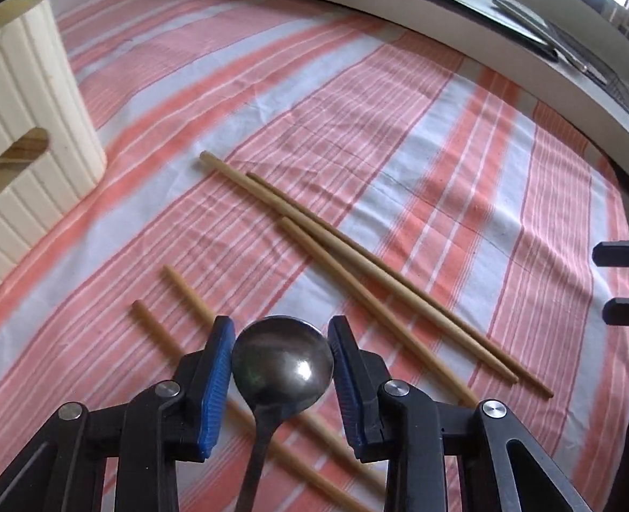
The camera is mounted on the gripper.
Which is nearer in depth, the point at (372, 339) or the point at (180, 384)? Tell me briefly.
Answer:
That's the point at (180, 384).
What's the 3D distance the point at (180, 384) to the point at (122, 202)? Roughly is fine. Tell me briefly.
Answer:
About 13 centimetres apart.
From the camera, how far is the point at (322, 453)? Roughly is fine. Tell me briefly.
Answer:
I'd say 12 centimetres.
